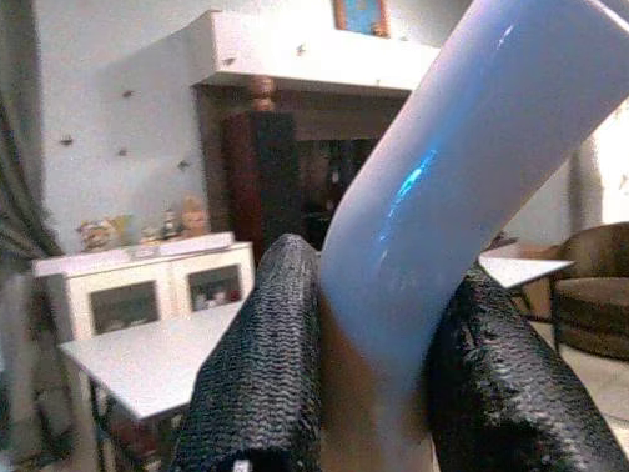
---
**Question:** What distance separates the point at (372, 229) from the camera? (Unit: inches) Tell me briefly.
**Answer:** Maybe 2.8 inches.

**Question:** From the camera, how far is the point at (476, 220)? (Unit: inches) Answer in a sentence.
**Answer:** The point at (476, 220) sits about 2.8 inches away.

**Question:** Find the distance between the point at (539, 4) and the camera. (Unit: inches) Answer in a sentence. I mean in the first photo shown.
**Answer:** It's about 2.5 inches away.

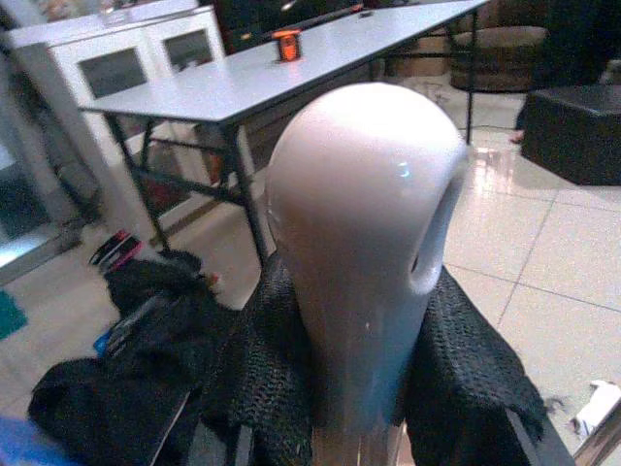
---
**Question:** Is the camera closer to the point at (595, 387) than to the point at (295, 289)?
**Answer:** No

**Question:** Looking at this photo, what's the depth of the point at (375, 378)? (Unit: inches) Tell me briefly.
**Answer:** Around 2.5 inches.

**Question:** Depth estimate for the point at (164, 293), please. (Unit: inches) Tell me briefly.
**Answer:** Maybe 38.3 inches.

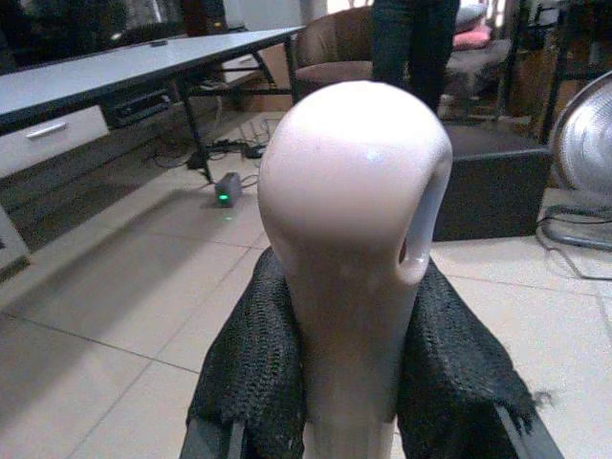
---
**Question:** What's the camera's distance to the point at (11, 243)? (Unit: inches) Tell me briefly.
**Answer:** About 50.3 inches.

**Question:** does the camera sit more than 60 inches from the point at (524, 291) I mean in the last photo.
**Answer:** No

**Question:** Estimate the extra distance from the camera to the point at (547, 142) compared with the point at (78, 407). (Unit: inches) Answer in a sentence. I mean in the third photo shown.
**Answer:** The gap is 15.2 inches.

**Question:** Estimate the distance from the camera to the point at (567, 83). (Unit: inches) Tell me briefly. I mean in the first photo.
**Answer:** Approximately 2.6 inches.

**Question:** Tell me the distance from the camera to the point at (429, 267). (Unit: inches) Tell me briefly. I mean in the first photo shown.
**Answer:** 2.8 inches from the camera.

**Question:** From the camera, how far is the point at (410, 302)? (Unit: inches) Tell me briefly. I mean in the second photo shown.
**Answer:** Roughly 2.4 inches from the viewpoint.

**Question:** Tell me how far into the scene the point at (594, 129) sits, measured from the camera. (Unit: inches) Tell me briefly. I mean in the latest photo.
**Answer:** Close to 40.4 inches.

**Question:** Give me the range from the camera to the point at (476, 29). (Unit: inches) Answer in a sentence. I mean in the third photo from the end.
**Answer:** It's about 2.7 inches away.

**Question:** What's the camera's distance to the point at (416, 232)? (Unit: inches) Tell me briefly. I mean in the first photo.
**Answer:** Depth: 2.8 inches.

